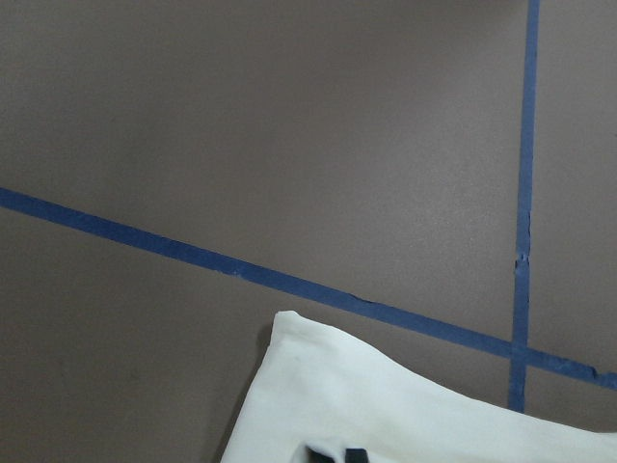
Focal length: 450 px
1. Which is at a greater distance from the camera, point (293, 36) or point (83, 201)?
Point (293, 36) lies farther out.
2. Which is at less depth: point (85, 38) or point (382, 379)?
It looks like point (382, 379) is nearer.
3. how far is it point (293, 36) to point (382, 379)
Looks like 23.6cm.
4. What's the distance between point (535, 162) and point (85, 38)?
Around 31.2cm.
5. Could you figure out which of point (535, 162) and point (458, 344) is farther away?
point (535, 162)
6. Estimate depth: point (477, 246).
Estimated at 27.9cm.
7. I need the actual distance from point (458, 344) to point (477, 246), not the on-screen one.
Around 6.5cm.
